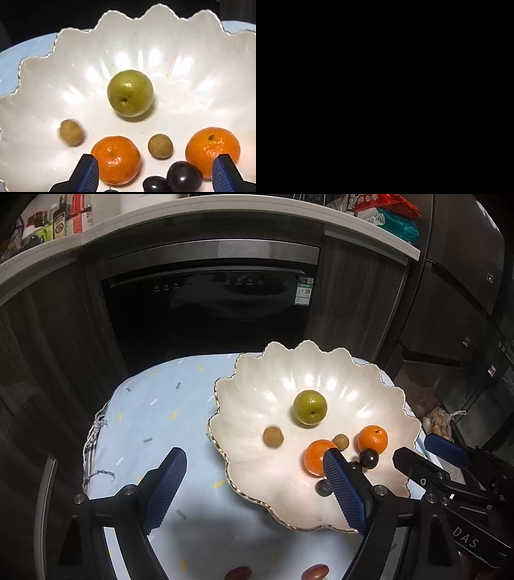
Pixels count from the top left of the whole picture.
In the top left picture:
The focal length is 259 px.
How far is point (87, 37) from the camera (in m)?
0.309
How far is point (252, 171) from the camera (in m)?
0.191
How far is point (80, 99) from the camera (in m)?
0.300
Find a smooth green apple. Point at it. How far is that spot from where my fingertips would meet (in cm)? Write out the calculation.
Where the fingertips would meet: at (158, 160), depth ≈ 12.9 cm
Smooth green apple: at (131, 93), depth ≈ 25.0 cm
Forward = object depth − fingertip depth = 25.0 − 12.9 = 12.1 cm
Right of the fingertips ≈ -2.5 cm
Down from the fingertips ≈ -3.3 cm
Distance = √(forward² + right² + down²) = √(12.1² + (-2.5)² + (-3.3)²) = 12.8 cm
